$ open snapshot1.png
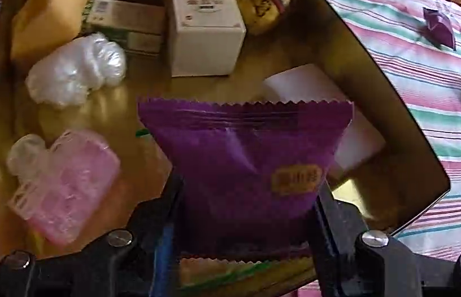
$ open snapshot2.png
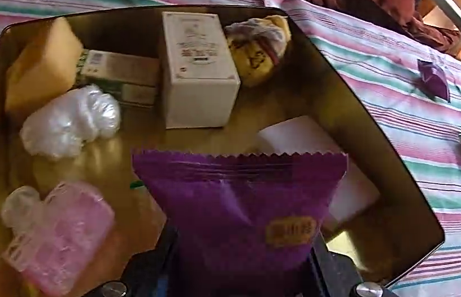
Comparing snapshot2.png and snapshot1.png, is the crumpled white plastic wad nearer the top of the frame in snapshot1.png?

yes

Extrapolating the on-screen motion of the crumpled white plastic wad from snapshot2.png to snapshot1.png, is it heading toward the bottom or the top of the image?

the top

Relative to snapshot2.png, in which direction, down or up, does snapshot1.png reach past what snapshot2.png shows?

down

